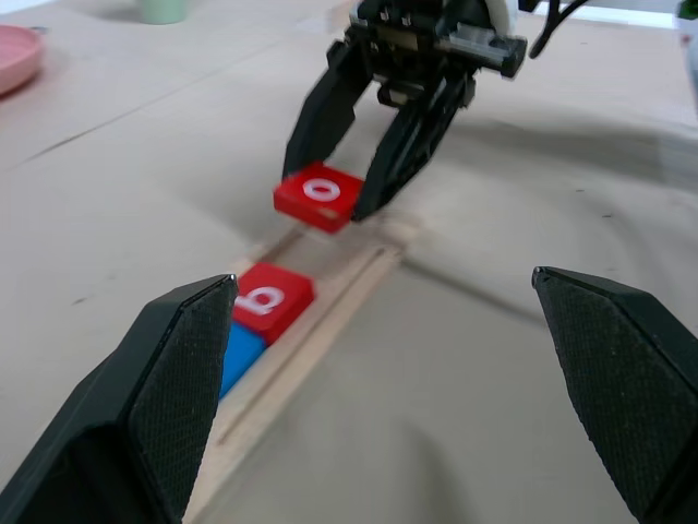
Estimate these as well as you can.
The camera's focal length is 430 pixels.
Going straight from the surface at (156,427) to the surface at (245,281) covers 0.115 meters.
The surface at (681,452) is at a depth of 0.059 meters.
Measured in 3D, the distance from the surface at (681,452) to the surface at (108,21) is 0.631 meters.
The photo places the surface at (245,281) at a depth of 0.176 meters.
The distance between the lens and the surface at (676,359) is 0.061 meters.
